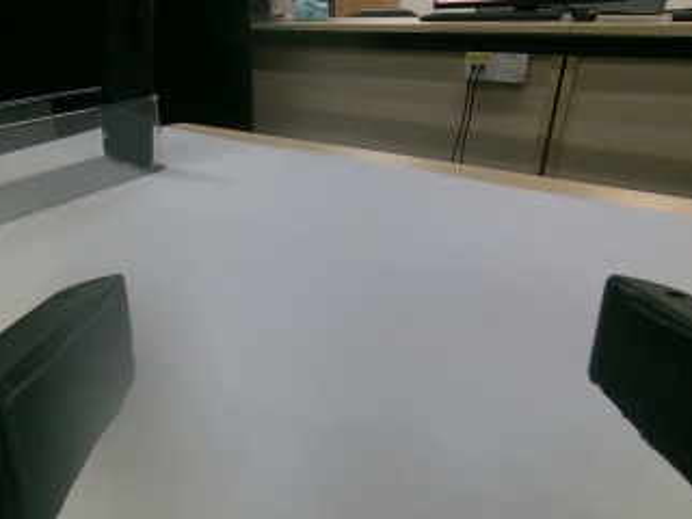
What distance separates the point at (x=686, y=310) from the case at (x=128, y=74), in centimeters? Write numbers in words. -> Forty-nine centimetres
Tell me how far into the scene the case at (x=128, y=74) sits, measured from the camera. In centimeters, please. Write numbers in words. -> Forty-four centimetres
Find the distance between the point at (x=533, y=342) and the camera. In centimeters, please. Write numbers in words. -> Twenty-four centimetres
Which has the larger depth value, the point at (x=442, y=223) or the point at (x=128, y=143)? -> The point at (x=128, y=143)
